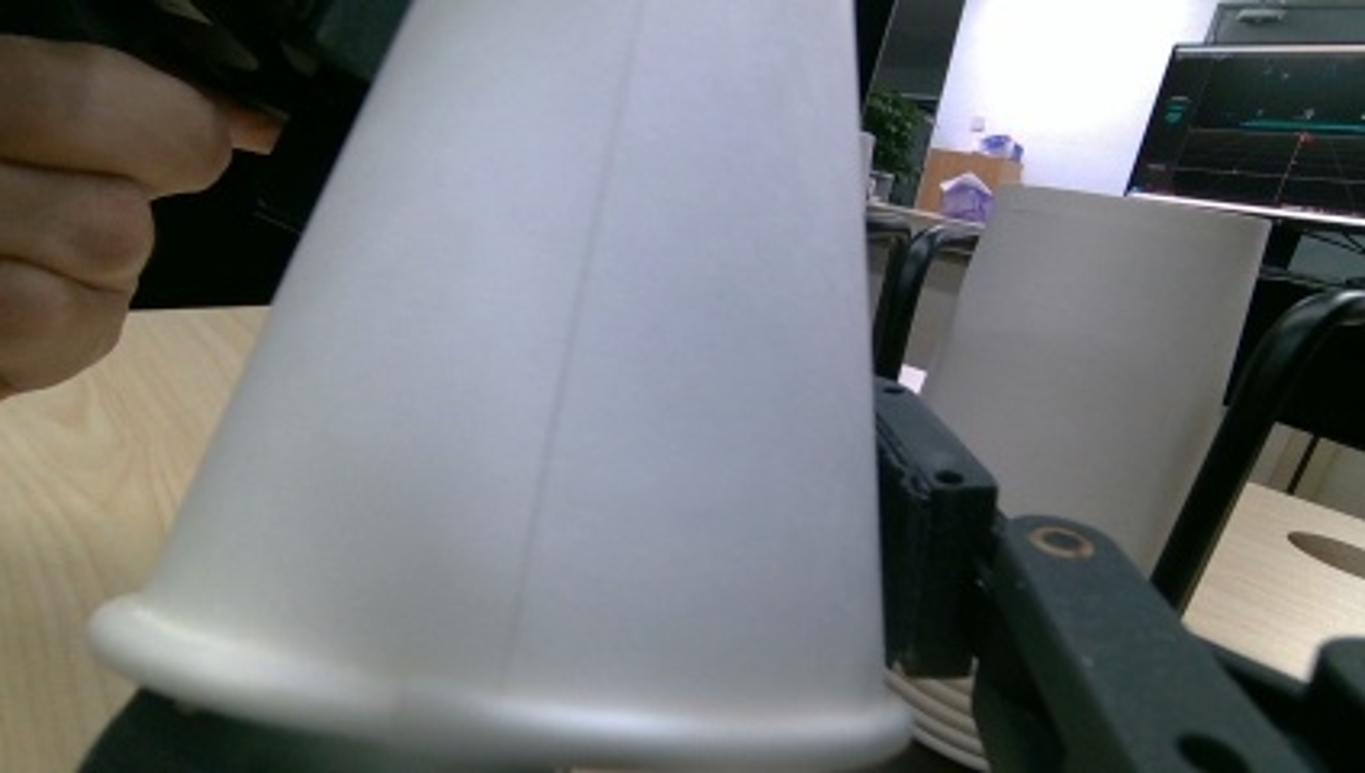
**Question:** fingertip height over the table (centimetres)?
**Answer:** Roughly 9.9 cm

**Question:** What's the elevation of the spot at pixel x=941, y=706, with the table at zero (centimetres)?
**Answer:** Roughly 2.7 cm

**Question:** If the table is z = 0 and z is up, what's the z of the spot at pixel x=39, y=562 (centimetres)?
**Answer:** Roughly 0.0 cm

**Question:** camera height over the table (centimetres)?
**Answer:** Roughly 13.9 cm

